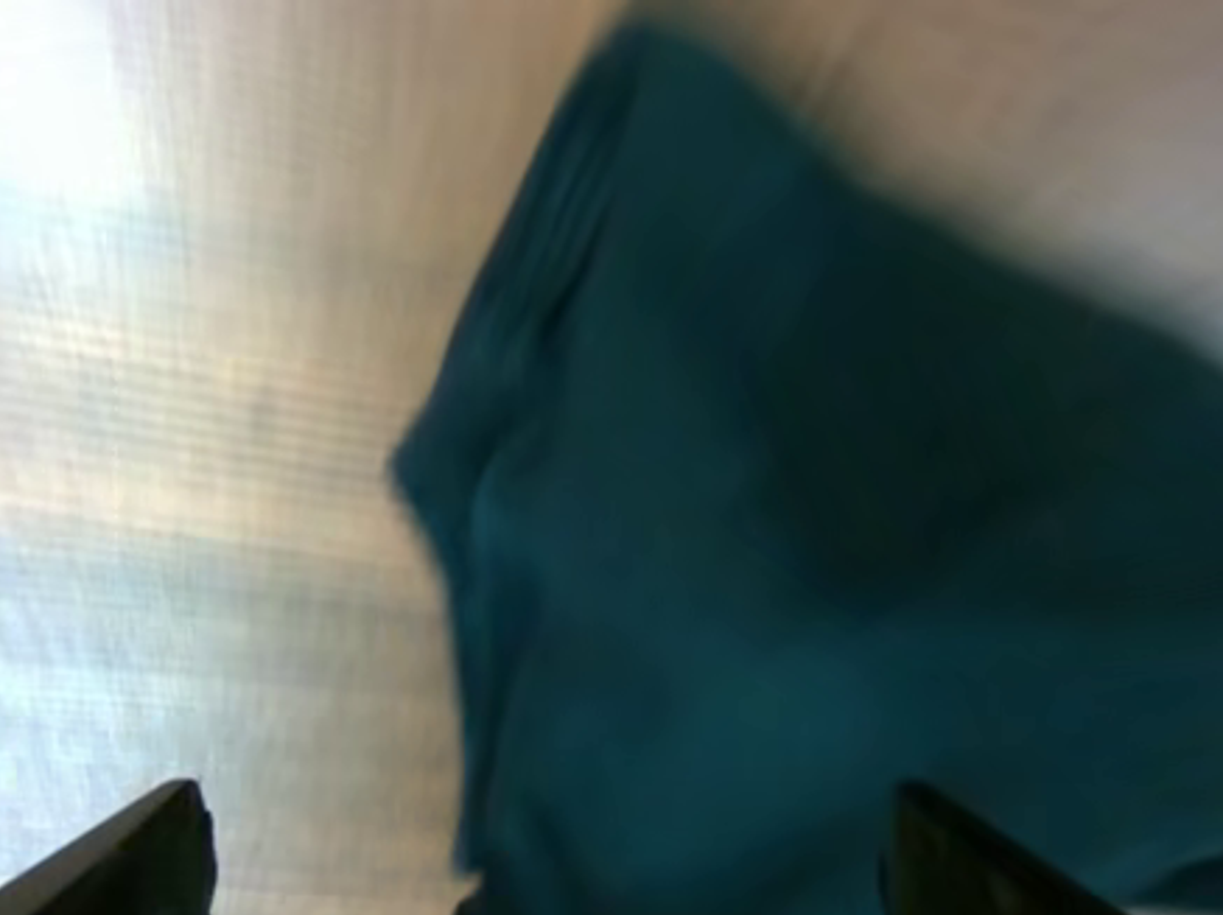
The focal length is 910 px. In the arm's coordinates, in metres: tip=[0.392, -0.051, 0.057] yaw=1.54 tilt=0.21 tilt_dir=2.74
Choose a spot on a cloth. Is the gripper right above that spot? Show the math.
Cloth: pixel (874, 530)
Going straight down, the gripper lands at: (520, 601)
Offset right in the image ≈ 0.064 m
Offset up in the image ≈ 0.011 m
Image right, in the arm's axes = (cos(yaw), sin(yaw)) = (cos(1.54), sin(1.54)) = (0.031, 1.000)
Image up, in the arm's axes = (-sin(yaw), cos(yaw)) = (-1.000, 0.031)
Move = offset right × image right + offset up × image up = 0.064 × (0.031, 1.000) + 0.011 × (-1.000, 0.031) = (-0.009, 0.064) m
New position = tip + move = (0.392, -0.051) + (-0.009, 0.064) = (0.383, 0.013) m
Length of the move = √((-0.009)² + 0.064²) = 0.065 m
Lined up (within 0.02 m)? 0.065 ≥ 0.02, so no
